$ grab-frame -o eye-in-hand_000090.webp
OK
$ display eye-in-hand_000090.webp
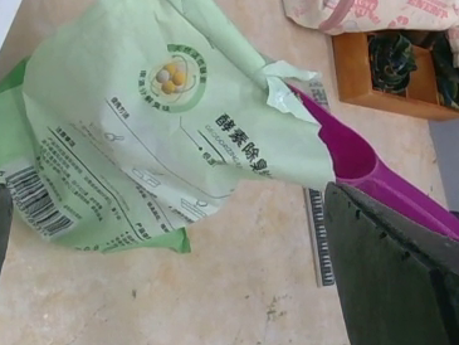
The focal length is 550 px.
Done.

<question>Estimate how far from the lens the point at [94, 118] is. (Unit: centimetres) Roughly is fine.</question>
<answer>35cm.</answer>
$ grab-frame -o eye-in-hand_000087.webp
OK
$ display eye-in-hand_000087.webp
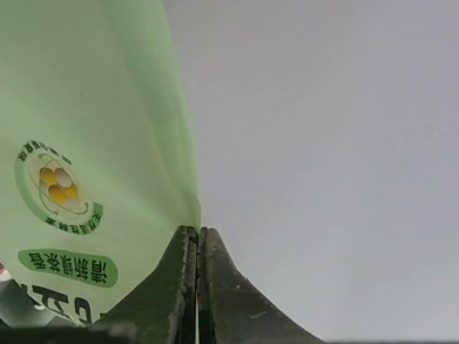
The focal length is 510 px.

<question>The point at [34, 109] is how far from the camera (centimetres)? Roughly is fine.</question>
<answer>16cm.</answer>
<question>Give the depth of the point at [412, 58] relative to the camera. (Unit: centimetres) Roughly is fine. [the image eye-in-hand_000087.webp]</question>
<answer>77cm.</answer>
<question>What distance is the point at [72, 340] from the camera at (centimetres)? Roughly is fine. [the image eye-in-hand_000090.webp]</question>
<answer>45cm.</answer>
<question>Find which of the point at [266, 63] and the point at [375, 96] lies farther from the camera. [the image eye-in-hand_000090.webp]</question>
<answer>The point at [375, 96].</answer>
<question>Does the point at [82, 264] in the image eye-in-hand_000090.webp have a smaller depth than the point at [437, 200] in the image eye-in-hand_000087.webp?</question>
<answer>Yes.</answer>
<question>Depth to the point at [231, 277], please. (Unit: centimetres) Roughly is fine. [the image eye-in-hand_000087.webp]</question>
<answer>10cm.</answer>
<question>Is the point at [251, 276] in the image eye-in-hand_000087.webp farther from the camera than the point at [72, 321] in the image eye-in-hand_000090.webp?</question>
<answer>Yes.</answer>
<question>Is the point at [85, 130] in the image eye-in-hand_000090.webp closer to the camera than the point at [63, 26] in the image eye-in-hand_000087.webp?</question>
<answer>No.</answer>
